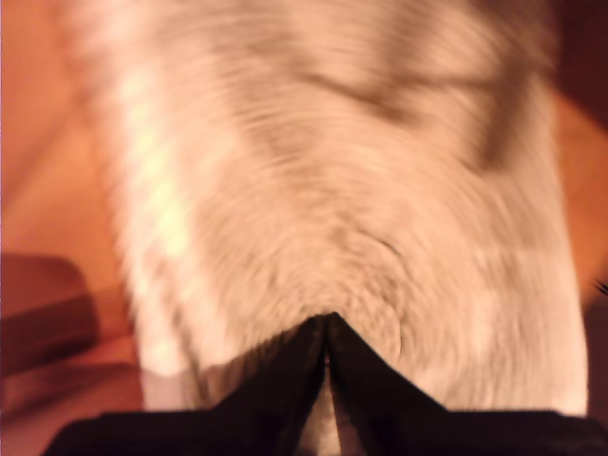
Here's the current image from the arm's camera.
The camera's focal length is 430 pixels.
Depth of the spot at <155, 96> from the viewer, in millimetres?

110

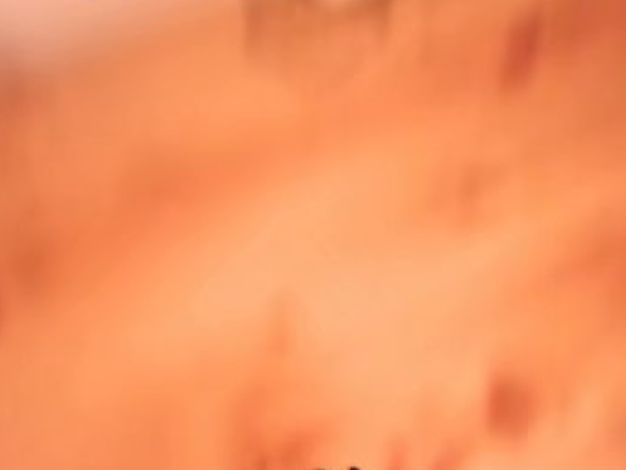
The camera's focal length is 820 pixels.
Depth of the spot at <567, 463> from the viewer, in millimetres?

410

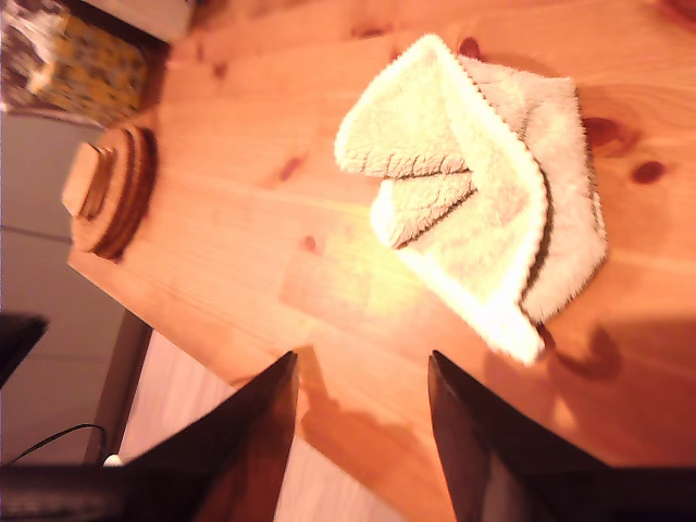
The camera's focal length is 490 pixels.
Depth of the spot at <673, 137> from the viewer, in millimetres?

240

